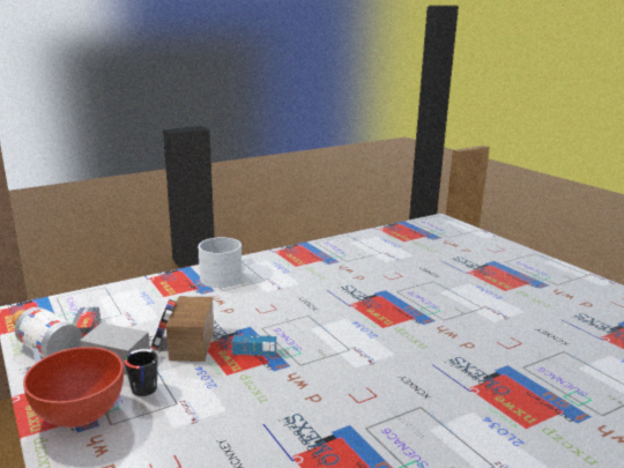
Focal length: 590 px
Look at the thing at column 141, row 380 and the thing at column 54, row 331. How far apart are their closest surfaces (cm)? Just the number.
12.8
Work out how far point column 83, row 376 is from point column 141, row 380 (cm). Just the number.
9.0
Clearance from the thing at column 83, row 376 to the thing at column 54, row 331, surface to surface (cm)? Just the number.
6.9
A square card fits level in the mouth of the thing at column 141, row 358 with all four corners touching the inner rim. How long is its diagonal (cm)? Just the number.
4.1
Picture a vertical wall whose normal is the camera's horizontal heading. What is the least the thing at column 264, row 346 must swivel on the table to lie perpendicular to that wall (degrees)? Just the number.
90
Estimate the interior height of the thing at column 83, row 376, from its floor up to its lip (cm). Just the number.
6.6
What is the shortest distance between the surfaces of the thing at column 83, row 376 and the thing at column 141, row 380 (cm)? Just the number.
1.0
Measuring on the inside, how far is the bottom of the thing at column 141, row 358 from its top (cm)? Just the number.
4.7
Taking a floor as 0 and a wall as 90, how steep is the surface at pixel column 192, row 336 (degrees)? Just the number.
90
